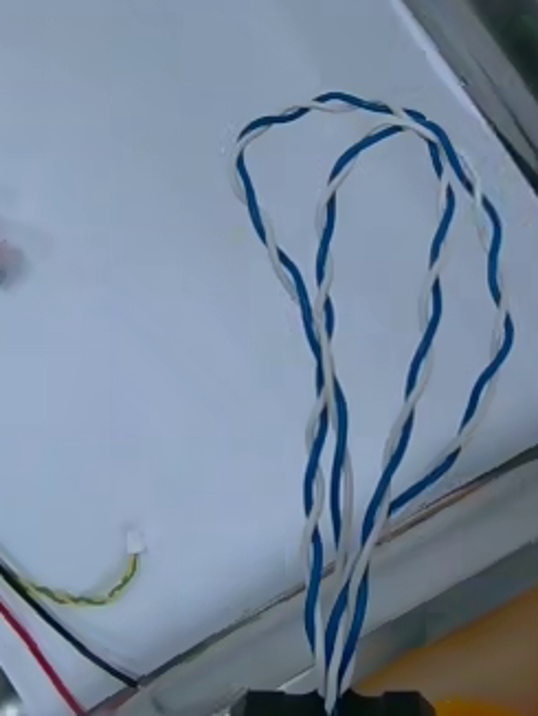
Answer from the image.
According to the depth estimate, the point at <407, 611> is 215 mm from the camera.
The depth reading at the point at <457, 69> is 198 mm.
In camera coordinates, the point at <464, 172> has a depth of 204 mm.
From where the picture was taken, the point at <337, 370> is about 228 mm away.
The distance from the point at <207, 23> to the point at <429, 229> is 74 mm.
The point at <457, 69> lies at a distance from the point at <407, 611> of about 132 mm.
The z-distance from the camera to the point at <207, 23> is 208 mm.
